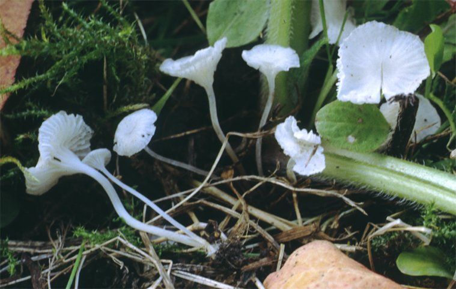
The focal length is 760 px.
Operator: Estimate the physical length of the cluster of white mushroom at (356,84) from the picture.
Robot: approximately 0.050 m
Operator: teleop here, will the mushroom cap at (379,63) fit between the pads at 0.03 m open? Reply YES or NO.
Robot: YES
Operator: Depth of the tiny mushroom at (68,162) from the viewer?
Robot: approximately 0.093 m
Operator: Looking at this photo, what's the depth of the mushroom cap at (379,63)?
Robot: approximately 0.090 m
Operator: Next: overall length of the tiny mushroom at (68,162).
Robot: approximately 0.026 m
